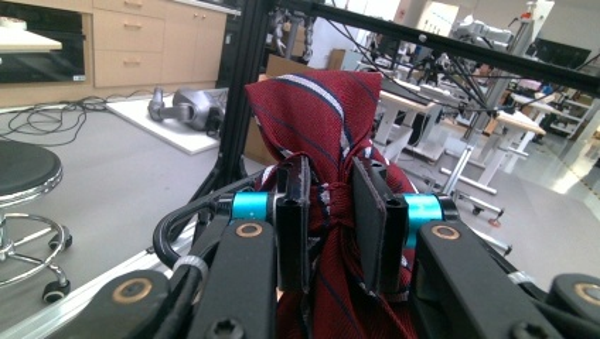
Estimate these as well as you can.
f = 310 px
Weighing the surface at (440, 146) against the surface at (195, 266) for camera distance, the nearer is the surface at (195, 266).
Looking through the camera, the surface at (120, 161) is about 164 centimetres away.
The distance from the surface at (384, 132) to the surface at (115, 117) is 179 centimetres.
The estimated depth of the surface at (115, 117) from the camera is 208 centimetres.
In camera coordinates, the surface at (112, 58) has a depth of 222 centimetres.
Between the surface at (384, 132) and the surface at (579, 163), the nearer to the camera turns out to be the surface at (384, 132).
